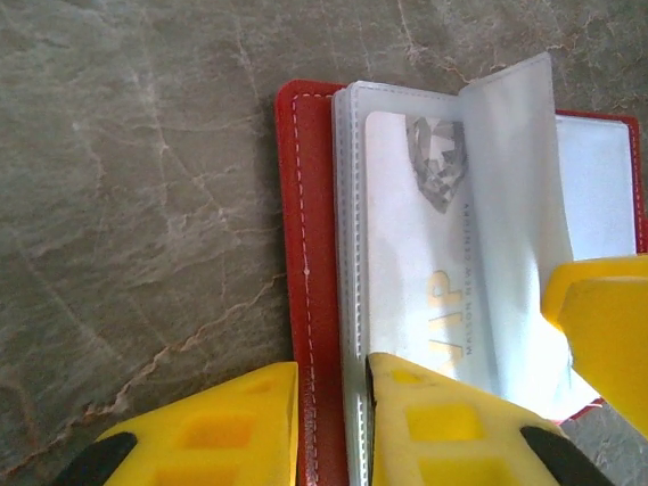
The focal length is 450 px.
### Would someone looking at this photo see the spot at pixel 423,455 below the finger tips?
Yes.

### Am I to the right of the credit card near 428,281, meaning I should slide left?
No.

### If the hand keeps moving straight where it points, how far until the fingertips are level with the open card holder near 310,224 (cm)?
1.5

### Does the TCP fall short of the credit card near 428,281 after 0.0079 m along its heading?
Yes.

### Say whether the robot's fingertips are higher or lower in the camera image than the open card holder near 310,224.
Lower.

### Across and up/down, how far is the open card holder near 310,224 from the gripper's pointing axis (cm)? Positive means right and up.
-0.6, 2.9

